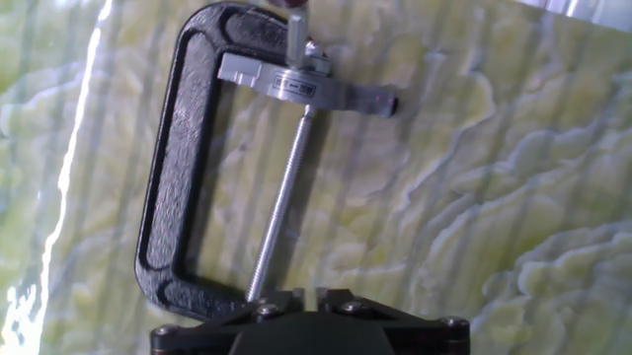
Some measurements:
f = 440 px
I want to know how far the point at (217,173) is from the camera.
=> From the viewpoint of this photo, the point at (217,173) is 40.9 cm away.
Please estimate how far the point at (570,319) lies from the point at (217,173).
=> The point at (570,319) and the point at (217,173) are 34.8 cm apart.
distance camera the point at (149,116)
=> The depth of the point at (149,116) is 40.5 cm.
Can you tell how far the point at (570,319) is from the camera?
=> The z-distance from the camera to the point at (570,319) is 40.7 cm.
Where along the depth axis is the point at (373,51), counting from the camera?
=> The distance between the camera and the point at (373,51) comes out to 38.2 cm.
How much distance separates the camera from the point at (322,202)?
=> From where the picture was taken, the point at (322,202) is about 40.6 cm away.
